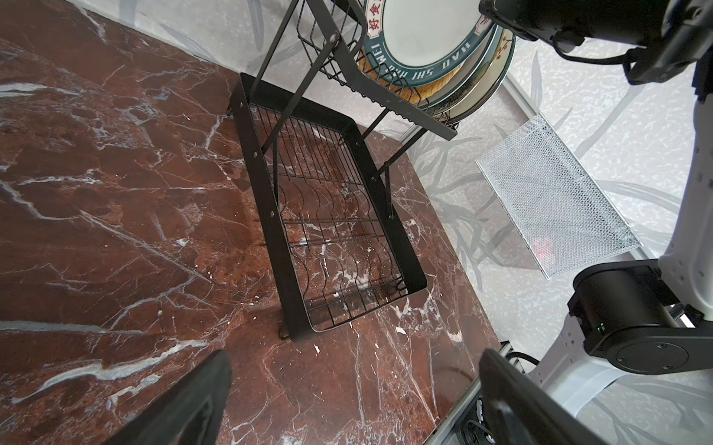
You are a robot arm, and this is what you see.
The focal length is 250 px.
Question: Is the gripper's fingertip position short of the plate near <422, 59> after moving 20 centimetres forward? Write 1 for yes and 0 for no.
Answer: 1

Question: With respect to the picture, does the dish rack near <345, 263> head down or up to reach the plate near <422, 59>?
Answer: Up.

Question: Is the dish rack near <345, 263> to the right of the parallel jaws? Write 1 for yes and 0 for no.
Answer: 0

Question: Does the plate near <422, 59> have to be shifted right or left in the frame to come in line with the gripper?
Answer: Left.

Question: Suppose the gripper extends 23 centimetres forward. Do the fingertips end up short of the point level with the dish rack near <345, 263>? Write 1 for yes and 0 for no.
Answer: 1

